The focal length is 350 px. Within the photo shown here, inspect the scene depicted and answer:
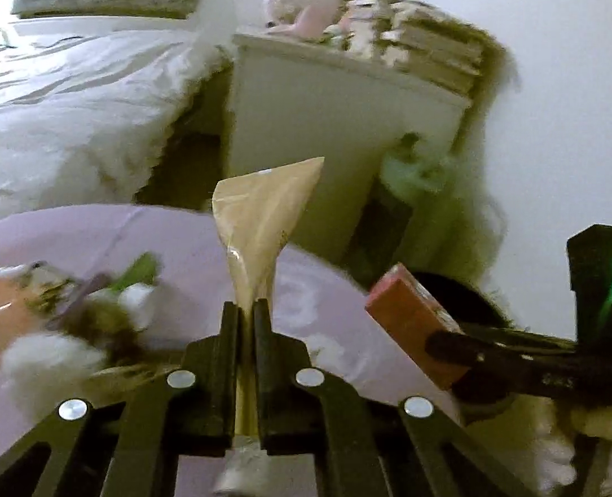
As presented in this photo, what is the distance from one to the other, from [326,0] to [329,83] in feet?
4.193

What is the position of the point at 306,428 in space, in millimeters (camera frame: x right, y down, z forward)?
(2, 43, 75)

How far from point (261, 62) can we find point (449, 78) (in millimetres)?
475

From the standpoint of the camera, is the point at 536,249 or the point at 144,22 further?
the point at 144,22

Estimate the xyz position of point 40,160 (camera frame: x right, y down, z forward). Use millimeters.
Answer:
(-495, -164, 500)

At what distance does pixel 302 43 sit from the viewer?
2.272ft

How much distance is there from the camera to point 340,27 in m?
1.150

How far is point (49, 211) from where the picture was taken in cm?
33.0

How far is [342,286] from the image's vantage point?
15.02 inches

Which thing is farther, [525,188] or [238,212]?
[525,188]

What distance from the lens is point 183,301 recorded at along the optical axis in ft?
0.998

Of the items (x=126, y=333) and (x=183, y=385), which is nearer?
(x=183, y=385)

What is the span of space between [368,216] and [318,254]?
0.232 m

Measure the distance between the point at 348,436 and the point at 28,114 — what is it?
98.6 centimetres

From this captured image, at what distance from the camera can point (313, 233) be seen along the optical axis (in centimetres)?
96.7

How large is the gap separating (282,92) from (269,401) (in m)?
0.743

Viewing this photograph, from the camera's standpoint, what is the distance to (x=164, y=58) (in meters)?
1.281

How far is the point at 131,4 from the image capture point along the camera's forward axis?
1.400m

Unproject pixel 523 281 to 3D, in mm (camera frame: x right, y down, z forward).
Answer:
(478, 78, 651)

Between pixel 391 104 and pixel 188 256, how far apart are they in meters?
0.643

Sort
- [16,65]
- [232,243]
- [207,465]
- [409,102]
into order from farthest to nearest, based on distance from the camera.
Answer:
[16,65], [409,102], [207,465], [232,243]

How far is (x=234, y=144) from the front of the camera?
777mm

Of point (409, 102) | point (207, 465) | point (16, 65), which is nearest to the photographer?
point (207, 465)
